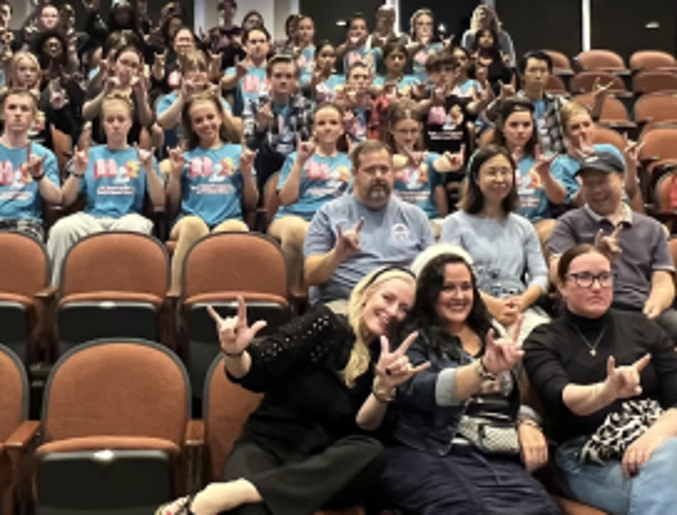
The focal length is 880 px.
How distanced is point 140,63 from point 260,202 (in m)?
1.26

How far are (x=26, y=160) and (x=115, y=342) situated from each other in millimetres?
1905

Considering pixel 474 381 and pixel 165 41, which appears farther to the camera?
pixel 165 41

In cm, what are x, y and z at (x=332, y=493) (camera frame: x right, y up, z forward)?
(-1, -57, 214)

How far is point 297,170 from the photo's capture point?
393 centimetres

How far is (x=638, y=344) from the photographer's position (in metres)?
2.38

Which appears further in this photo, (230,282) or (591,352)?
(230,282)

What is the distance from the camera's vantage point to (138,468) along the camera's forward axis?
2.28 metres

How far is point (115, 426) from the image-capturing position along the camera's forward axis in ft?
8.68

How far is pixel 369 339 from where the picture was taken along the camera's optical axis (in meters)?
2.42

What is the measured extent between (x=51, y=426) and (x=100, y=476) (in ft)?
1.42

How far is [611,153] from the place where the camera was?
126 inches

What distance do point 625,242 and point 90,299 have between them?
1929mm

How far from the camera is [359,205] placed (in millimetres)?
3253

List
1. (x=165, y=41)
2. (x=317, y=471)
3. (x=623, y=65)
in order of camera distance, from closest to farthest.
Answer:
(x=317, y=471) < (x=165, y=41) < (x=623, y=65)

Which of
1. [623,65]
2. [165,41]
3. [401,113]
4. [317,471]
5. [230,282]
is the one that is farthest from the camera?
[623,65]

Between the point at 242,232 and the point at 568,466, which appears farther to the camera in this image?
the point at 242,232

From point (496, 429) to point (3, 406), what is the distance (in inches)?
57.8

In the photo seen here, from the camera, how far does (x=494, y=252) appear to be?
122 inches

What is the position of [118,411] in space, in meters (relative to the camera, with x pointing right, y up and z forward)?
(-0.64, -0.46, 2.66)

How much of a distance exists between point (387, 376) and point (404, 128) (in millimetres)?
2105

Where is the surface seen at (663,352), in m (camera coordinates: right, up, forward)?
(0.90, -0.26, 2.37)

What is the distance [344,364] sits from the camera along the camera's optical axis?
240 cm
